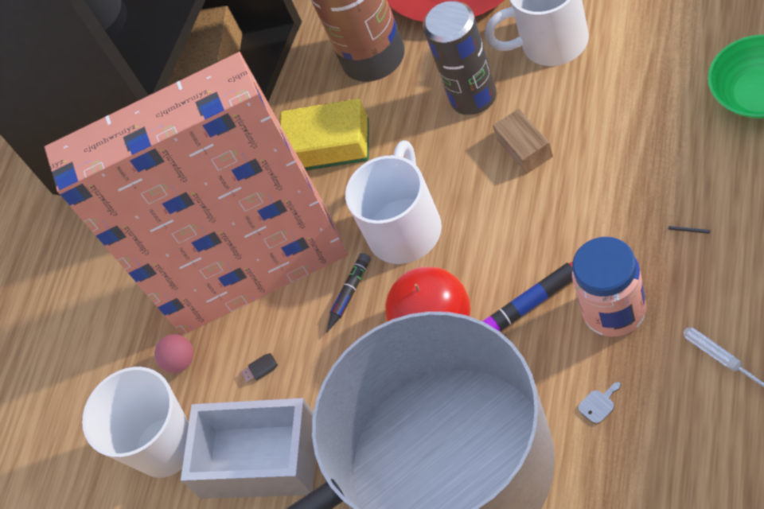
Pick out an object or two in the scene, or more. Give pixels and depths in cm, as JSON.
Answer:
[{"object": "marker", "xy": [531, 297], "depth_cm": 126.0}]

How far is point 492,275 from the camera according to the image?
4.281 ft

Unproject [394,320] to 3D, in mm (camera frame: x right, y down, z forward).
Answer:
(11, 60, 1173)

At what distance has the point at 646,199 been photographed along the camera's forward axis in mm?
1303

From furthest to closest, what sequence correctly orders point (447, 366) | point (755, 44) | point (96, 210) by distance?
point (755, 44) → point (447, 366) → point (96, 210)

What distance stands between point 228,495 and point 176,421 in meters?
0.090

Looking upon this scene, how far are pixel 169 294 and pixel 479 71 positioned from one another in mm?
394

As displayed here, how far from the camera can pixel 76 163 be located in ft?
3.748

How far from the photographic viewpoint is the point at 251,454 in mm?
1270

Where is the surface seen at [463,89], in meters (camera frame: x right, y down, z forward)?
(0.086, -0.174, 1.369)

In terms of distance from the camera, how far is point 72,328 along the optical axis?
140.8 centimetres

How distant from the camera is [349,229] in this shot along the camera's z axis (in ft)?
4.524

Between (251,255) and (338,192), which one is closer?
(251,255)

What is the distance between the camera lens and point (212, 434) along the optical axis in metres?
1.286

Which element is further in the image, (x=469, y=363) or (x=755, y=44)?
(x=755, y=44)

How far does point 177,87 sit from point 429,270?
0.294 metres

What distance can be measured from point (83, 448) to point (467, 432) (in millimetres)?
401

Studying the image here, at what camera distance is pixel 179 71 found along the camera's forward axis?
1.468 m
